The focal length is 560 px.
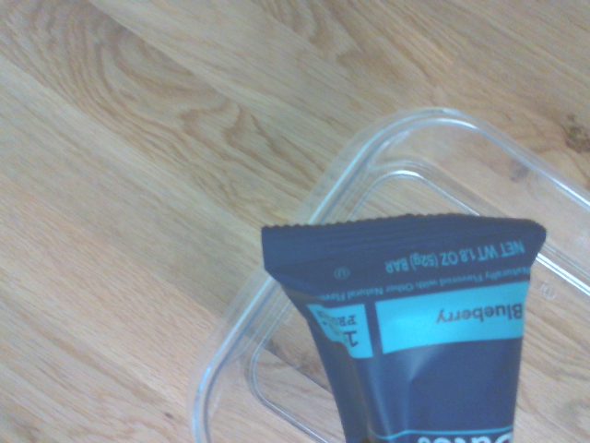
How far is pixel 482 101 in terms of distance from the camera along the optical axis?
0.32 m

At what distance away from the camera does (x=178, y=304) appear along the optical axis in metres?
0.31

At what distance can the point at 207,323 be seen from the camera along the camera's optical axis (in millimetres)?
307

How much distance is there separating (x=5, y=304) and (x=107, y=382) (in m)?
0.07

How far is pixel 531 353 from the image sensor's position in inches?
12.27

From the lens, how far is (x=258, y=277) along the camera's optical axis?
0.31 meters

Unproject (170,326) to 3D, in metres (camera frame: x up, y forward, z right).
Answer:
(-0.060, 0.306, -0.069)

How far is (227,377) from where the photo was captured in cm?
30.5

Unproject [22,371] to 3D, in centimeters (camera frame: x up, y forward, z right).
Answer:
(-8.3, 30.3, -14.7)

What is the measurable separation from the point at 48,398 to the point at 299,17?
249mm

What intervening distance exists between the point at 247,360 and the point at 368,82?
168mm

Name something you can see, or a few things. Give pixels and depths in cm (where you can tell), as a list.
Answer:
- container (304, 212): 31.1 cm
- protein bar (433, 341)

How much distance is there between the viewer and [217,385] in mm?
305

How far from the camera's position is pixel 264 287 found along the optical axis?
30.9cm

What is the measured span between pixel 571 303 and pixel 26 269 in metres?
0.30
